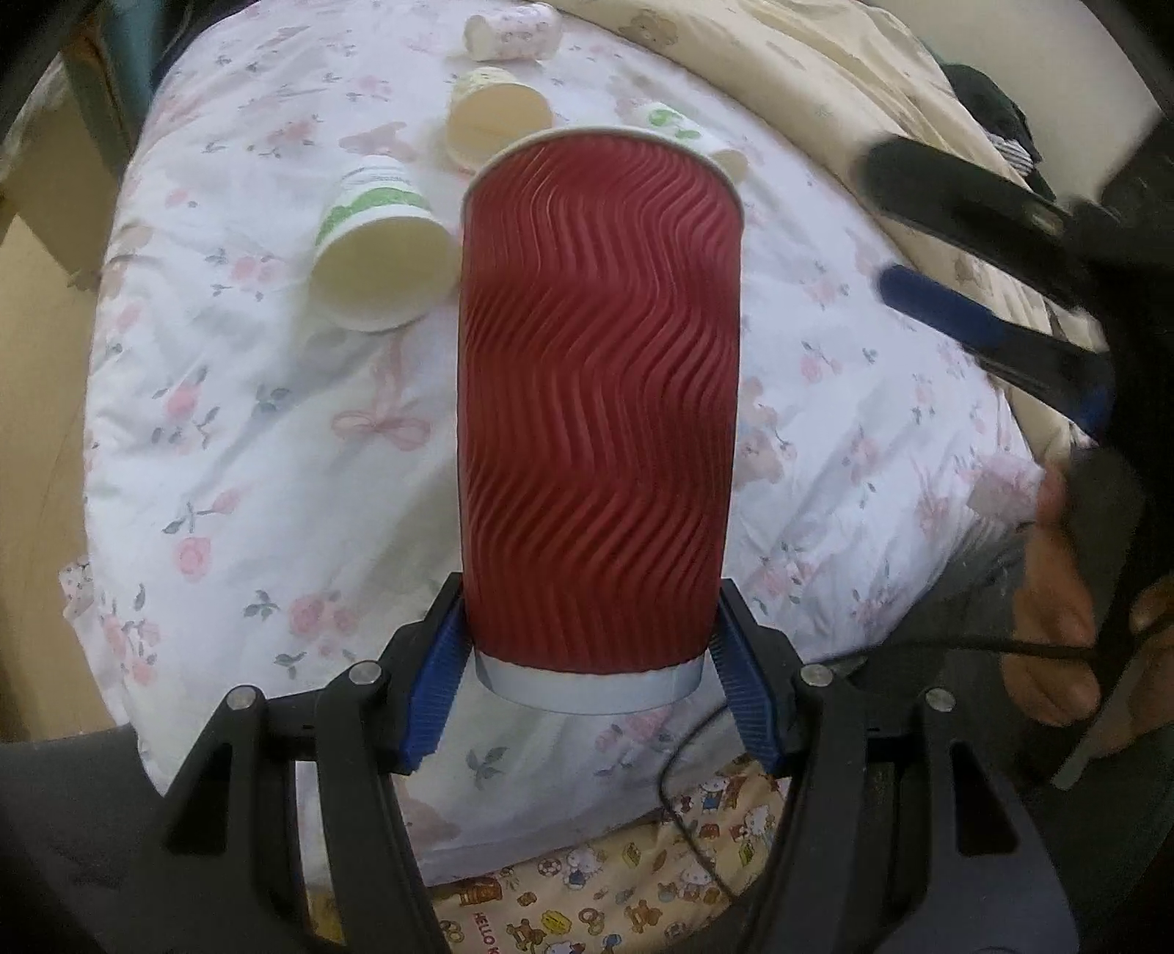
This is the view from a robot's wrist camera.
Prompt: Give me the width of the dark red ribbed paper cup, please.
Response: Best guess: 5.9 cm.

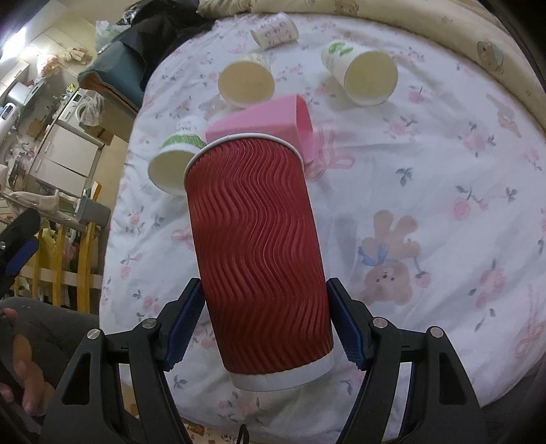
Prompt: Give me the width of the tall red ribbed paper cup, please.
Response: Best guess: 6.2 cm.

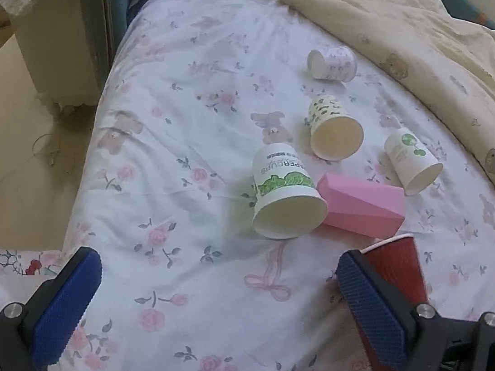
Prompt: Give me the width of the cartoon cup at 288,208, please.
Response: Best guess: 5.5 cm.

